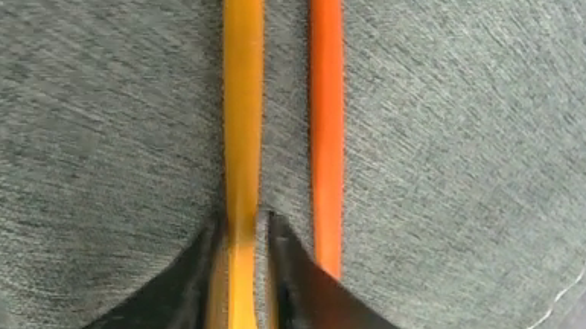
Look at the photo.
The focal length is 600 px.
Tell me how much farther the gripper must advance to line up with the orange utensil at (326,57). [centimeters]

2 centimetres.

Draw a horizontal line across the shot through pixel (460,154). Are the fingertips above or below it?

Below.

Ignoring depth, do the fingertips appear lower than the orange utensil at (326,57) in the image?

Yes.

